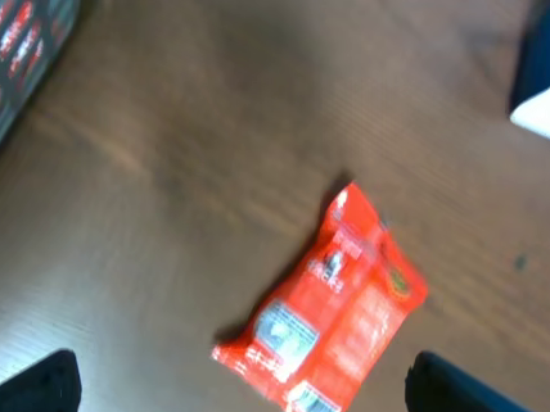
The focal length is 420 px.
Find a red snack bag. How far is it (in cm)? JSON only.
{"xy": [310, 345], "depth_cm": 29.5}
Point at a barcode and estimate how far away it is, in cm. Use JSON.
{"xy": [321, 411], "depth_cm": 30.0}
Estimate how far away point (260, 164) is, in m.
0.326
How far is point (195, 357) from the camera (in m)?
0.306
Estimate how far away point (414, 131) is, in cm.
36.5
